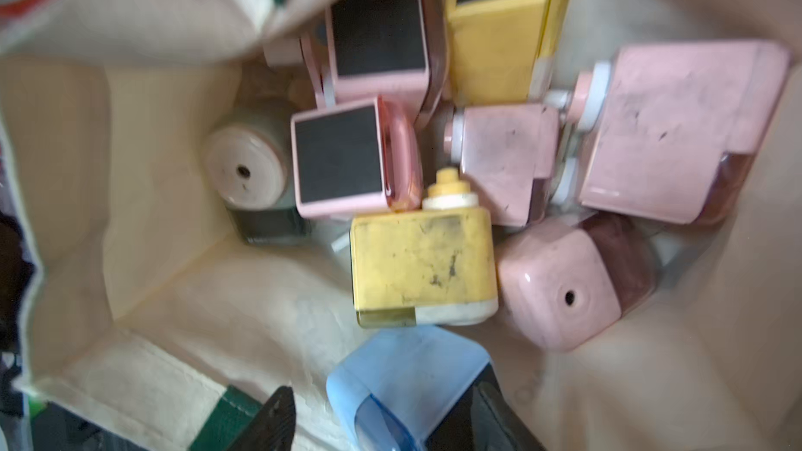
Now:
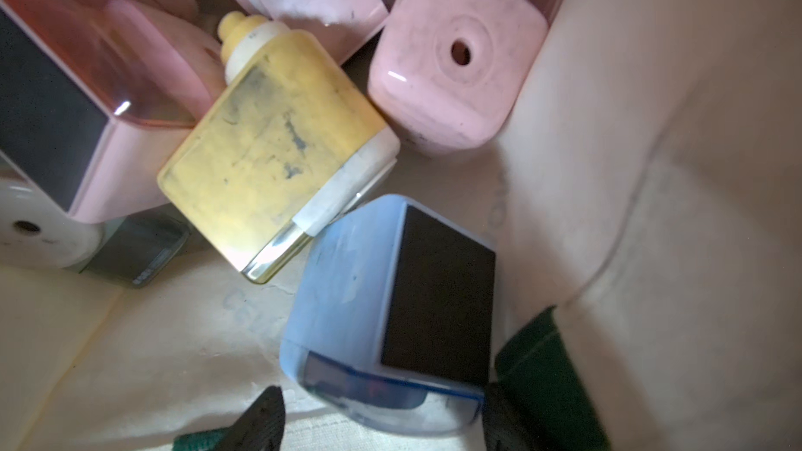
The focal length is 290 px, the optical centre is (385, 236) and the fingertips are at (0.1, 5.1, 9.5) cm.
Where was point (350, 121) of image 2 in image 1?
[486, 282]
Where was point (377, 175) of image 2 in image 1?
[477, 320]
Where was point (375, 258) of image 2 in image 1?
[452, 378]
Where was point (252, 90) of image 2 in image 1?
[447, 225]
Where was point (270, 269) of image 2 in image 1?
[373, 322]
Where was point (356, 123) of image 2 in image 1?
[488, 285]
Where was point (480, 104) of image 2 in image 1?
[564, 331]
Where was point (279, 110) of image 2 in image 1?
[454, 246]
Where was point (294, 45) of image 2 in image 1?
[482, 219]
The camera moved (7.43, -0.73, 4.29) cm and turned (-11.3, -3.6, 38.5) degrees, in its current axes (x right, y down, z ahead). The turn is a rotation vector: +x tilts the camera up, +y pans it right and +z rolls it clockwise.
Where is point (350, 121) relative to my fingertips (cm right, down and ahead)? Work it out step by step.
Same point in image 1: (486, 282)
Lens distortion: small
Without the rotation = (486, 282) rotated by (11.3, 3.6, -38.5) degrees = (495, 148)
Disparity in x = 495 - 350 = 145 px
Pixels from centre = 495 - 385 = 110 px
Depth = (focal length · move right - pixels from centre · move ahead) / disparity = (290 · 7.43 - 110 · 4.29) / 145 = (2154.7 - 471.9) / 145 = 1682.8 / 145 = 11.6 cm
Right of the camera ≈ -1.4 cm
Down from the camera ≈ -4.3 cm
Offset = (right, down, depth) - fingertips = (-1.4, -4.3, 11.6) - (0.1, 5.1, 9.5) = (-1.5, -9.4, 2.1) cm
Would the fingertips close on that exact spot? no
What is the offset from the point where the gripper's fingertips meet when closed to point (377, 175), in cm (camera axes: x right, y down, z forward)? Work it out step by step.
Same point in image 1: (477, 320)
Lens distortion: small
Without the rotation = (477, 320) rotated by (11.3, 3.6, -38.5) degrees = (509, 185)
Disparity in x = 509 - 377 = 132 px
Pixels from centre = 509 - 385 = 124 px
Depth = (focal length · move right - pixels from centre · move ahead) / disparity = (290 · 7.43 - 124 · 4.29) / 132 = (2154.7 - 531.96) / 132 = 1622.74 / 132 = 12.3 cm
Right of the camera ≈ -0.3 cm
Down from the camera ≈ -2.4 cm
Offset = (right, down, depth) - fingertips = (-0.3, -2.4, 12.3) - (0.1, 5.1, 9.5) = (-0.4, -7.5, 2.8) cm
Would the fingertips close on that exact spot? no
